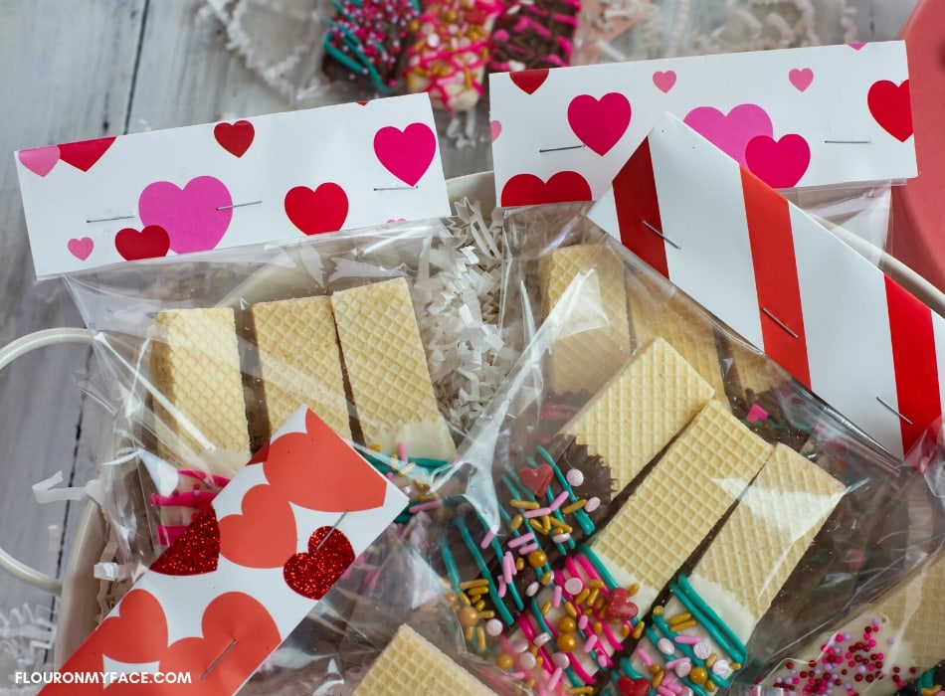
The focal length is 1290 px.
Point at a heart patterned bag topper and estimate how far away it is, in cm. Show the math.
Position in the image: (230, 184)
Opposite edges: (27, 214), (439, 154)
Apparent span = sqrt((439 - 27)**2 + (214 - 154)**2) = 416 px
Physical span ~ 13.0 cm
Depth = focal length * physical span / apparent span = 1290 * 13.0 / 416 = 40.3 cm
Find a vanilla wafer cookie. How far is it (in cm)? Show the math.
Position in the image: (679, 502)
Opposite edges: (618, 582), (741, 425)
Apparent span = sqrt((741 - 618)**2 + (582 - 425)**2) = 199 px
Physical span ~ 5.6 cm
Depth = focal length * physical span / apparent span = 1290 * 5.6 / 199 = 36.3 cm
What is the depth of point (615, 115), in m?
0.41
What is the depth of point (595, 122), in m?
0.41
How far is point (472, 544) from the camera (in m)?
0.36
